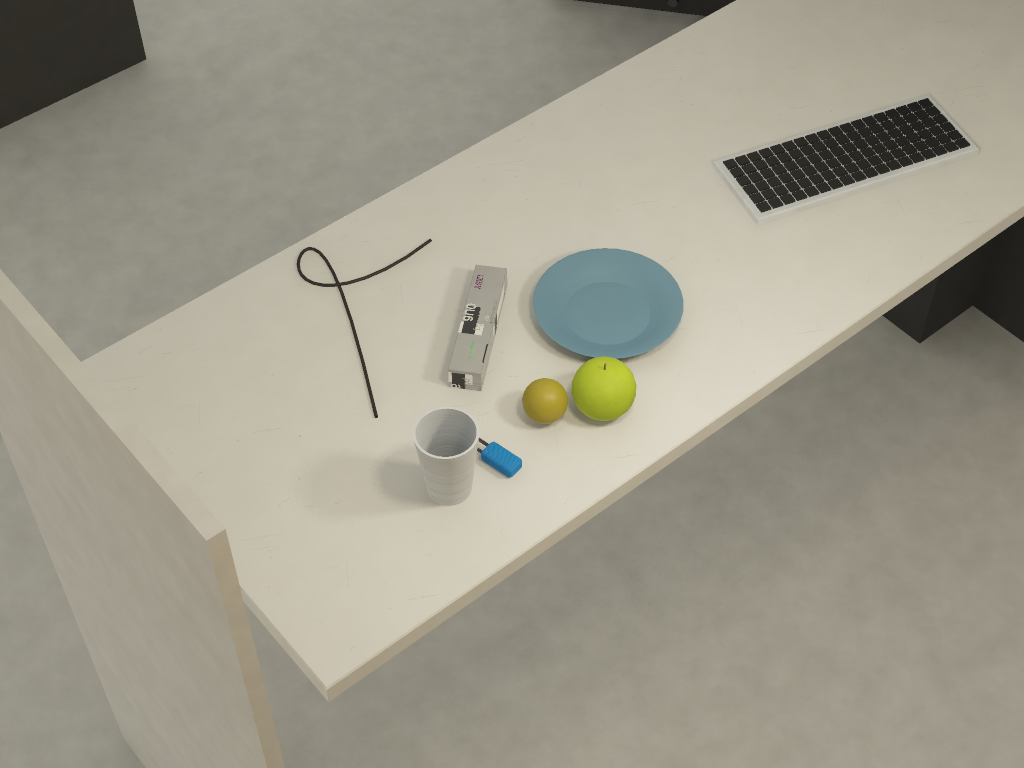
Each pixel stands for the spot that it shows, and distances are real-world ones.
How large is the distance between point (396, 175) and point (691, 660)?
1.356 metres

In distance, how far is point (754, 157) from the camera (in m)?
2.286

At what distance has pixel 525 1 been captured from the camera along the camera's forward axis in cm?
398.5

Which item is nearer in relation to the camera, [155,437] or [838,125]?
[155,437]

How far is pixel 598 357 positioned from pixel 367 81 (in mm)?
1981

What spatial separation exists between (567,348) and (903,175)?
0.587 metres

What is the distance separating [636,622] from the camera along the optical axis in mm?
2837

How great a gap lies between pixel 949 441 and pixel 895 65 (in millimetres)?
916

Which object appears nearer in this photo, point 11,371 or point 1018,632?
point 11,371

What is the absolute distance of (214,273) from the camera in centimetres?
339.3

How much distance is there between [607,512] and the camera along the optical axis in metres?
2.990

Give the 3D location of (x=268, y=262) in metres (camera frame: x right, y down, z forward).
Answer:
(-0.329, -0.164, 2.184)

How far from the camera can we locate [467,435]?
189.5 centimetres

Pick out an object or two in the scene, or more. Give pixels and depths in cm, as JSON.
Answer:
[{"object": "plate", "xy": [608, 303], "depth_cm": 212.5}, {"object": "ball", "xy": [545, 401], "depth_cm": 195.9}]

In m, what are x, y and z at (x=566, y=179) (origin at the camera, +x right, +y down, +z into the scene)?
(0.077, -0.290, 2.285)

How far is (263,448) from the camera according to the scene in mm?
1979

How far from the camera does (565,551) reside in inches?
115.54

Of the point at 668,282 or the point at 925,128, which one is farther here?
the point at 925,128
